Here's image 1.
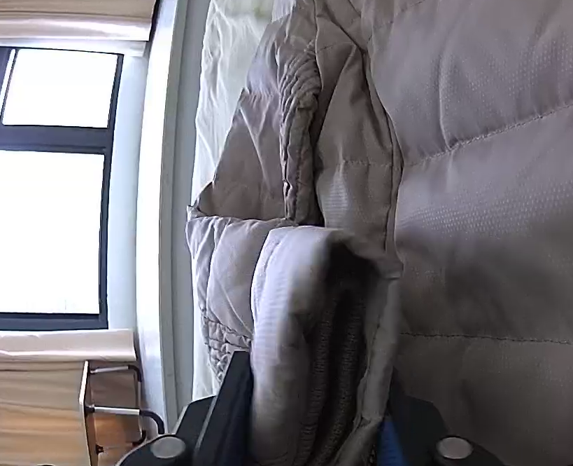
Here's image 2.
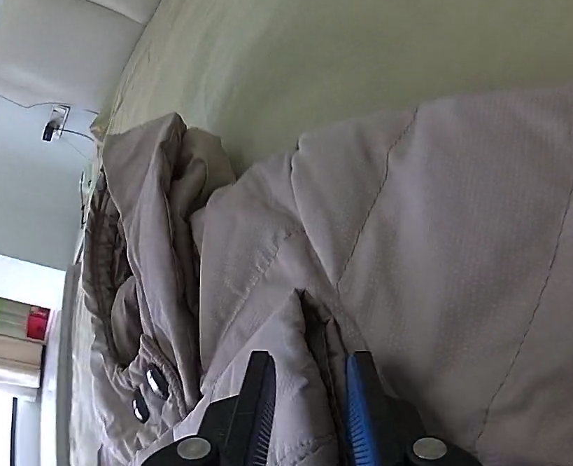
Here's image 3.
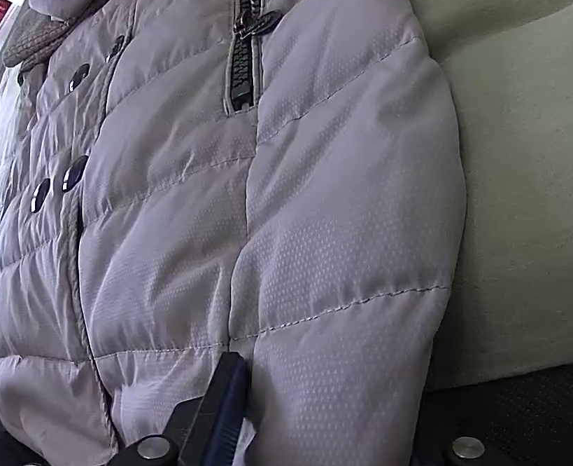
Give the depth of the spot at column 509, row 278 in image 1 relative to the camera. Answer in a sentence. In camera coordinates, the spot at column 509, row 278 in image 1 has a depth of 5.2 inches.
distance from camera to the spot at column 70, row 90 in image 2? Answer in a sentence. The spot at column 70, row 90 in image 2 sits 56.8 inches from the camera.
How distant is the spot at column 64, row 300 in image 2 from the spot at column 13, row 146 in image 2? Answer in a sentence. The Euclidean distance from the spot at column 13, row 146 in image 2 to the spot at column 64, row 300 in image 2 measures 29.8 inches.
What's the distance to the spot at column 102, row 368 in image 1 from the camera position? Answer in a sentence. Looking through the camera, the spot at column 102, row 368 in image 1 is about 75.2 inches away.
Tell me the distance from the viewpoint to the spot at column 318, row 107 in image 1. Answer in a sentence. Measured from the camera, the spot at column 318, row 107 in image 1 is 8.7 inches away.
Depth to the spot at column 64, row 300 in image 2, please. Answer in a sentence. In camera coordinates, the spot at column 64, row 300 in image 2 has a depth of 68.7 inches.
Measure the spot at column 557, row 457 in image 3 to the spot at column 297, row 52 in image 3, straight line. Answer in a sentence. The segment joining the spot at column 557, row 457 in image 3 and the spot at column 297, row 52 in image 3 has a length of 6.0 inches.
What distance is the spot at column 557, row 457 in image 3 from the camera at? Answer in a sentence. The camera sees the spot at column 557, row 457 in image 3 at a depth of 3.2 inches.
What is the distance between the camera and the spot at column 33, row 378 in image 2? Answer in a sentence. The range from the camera to the spot at column 33, row 378 in image 2 is 83.7 inches.
